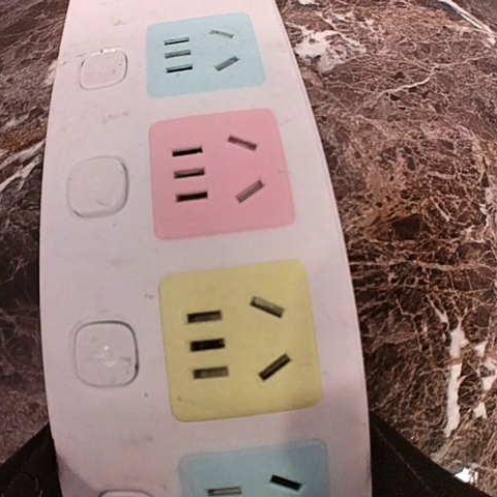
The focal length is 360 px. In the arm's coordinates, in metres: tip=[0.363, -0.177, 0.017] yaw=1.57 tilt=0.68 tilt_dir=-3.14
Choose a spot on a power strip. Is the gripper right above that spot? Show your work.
Power strip: pixel (204, 372)
Spot straight below the gripper: (221, 438)
Gap right in the picture ≈ -0.003 m
Gap up in the picture ≈ 0.022 m
Picture right, in the arm's axes = (cos(yaw), sin(yaw)) = (cos(1.57), sin(1.57)) = (0.001, 1.000)
Picture up, in the arm's axes = (-sin(yaw), cos(yaw)) = (-1.000, 0.001)
Move = gap right × picture right + gap up × picture up = -0.003 × (0.001, 1.000) + 0.022 × (-1.000, 0.001) = (-0.022, -0.003) m
New position = tip + move = (0.363, -0.177) + (-0.022, -0.003) = (0.341, -0.180) m
Distance to move = √((-0.022)² + (-0.003)²) = 0.022 m
Lined up (within 0.02 m)? 0.022 ≥ 0.02, so no
